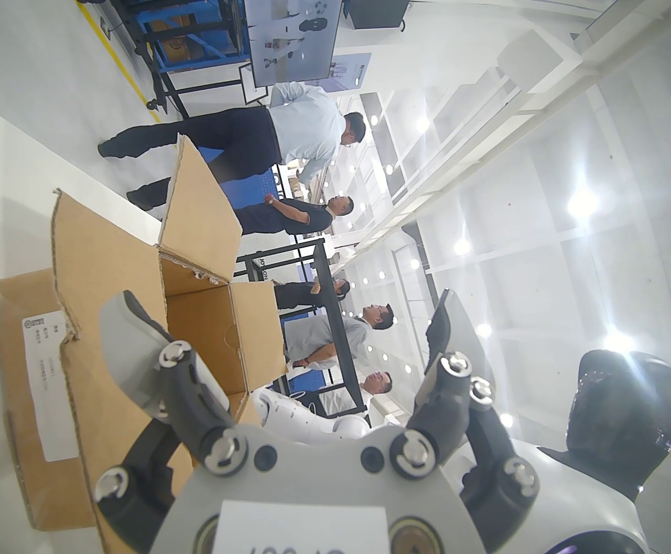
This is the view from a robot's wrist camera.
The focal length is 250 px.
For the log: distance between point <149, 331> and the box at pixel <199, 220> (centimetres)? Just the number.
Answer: 26.3
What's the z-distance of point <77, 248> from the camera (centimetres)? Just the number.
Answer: 15.0
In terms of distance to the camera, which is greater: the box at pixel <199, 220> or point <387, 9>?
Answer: point <387, 9>
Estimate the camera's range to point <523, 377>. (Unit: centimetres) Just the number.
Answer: 392.4
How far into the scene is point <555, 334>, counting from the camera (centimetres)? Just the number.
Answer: 327.1
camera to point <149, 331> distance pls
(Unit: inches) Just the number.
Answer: 3.5
